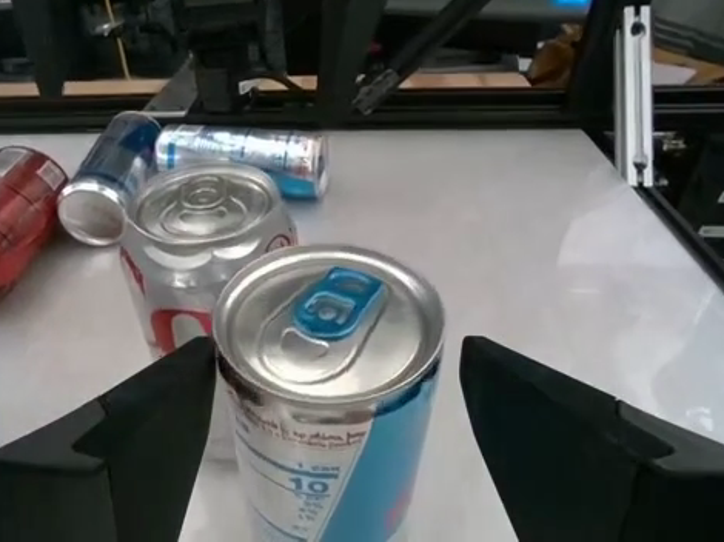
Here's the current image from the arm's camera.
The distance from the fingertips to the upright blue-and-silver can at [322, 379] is 1.5 cm.
